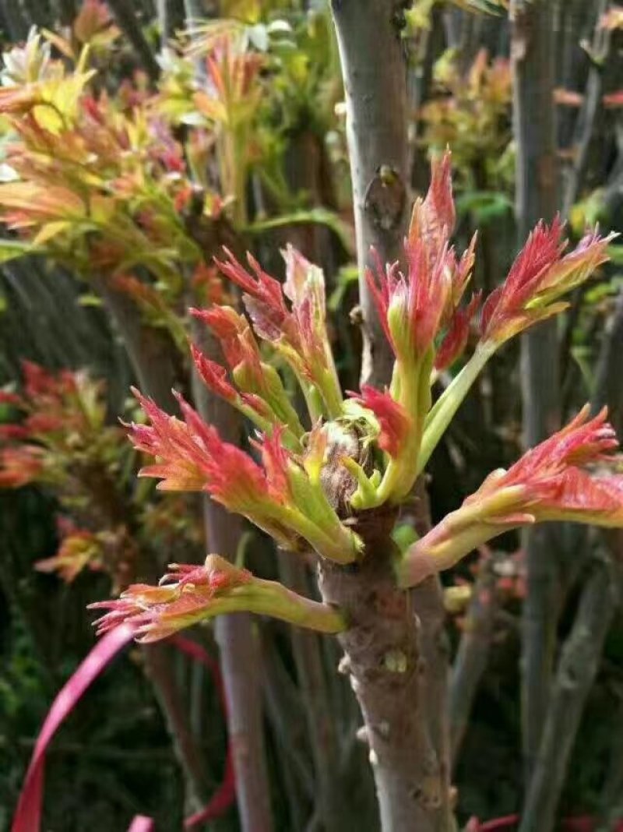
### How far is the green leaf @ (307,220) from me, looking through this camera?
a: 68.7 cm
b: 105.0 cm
a

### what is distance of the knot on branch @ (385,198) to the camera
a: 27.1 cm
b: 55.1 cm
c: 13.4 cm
b

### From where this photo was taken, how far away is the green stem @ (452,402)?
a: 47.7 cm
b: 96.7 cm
a

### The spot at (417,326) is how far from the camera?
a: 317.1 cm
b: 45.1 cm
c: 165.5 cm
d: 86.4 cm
b

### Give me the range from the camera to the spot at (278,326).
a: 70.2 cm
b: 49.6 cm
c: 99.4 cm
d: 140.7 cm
b

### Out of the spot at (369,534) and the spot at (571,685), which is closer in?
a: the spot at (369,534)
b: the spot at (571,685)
a

